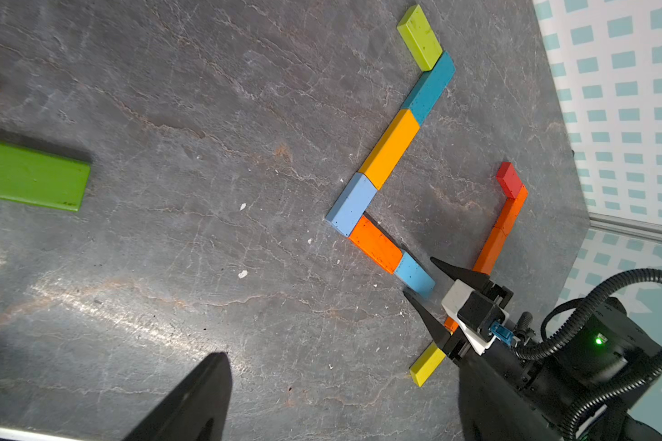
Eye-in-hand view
If the gripper were to line up with the orange block at 366,236, would it shift left or right?
right
Say whether the arm needs to shift left or right to align with the short pale-blue block at 357,195.
right
Tell me the sideways offset of the yellow block at 390,147 relative to the end effector. Give it in inches. Positive means right.
2.2
By how much should the gripper move forward to bring its tips level with the short pale-blue block at 357,195, in inches?
9.0
